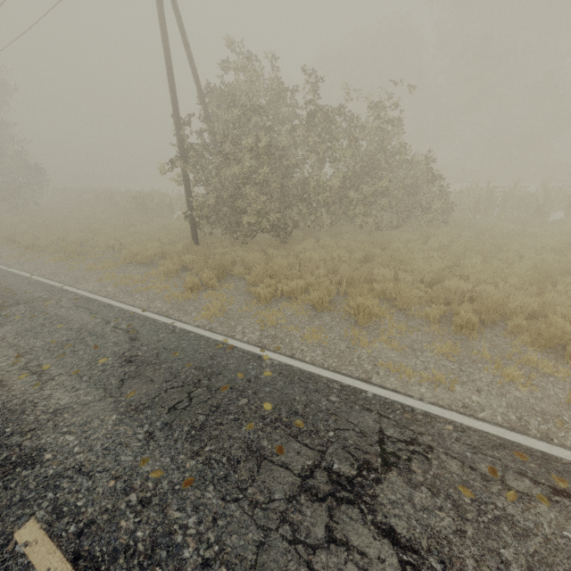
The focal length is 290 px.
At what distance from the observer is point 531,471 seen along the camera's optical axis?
3.25 m

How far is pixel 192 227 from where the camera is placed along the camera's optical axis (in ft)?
39.8

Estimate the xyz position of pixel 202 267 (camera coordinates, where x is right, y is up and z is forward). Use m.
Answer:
(-2.85, 0.63, 9.87)

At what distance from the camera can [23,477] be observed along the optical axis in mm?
3447

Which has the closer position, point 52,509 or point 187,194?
point 52,509

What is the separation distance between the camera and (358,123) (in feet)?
35.4

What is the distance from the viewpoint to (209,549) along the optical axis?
2711 millimetres

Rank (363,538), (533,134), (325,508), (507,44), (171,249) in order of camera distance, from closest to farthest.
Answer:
(363,538) < (325,508) < (171,249) < (507,44) < (533,134)

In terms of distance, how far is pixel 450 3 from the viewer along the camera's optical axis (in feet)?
87.8

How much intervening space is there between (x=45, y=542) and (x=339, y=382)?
153 inches

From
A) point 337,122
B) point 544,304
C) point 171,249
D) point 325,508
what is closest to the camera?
point 325,508

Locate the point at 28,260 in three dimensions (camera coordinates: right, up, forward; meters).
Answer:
(-11.46, 1.14, 12.76)

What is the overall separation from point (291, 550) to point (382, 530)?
2.95 ft

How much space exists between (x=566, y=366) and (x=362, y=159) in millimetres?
10093

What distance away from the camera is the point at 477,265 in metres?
8.82

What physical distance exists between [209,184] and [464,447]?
12249 millimetres

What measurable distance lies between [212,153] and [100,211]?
15.6 m

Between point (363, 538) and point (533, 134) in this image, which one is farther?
point (533, 134)

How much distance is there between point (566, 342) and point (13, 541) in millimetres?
8484

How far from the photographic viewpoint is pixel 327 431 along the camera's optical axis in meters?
3.84

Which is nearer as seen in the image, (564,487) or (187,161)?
(564,487)
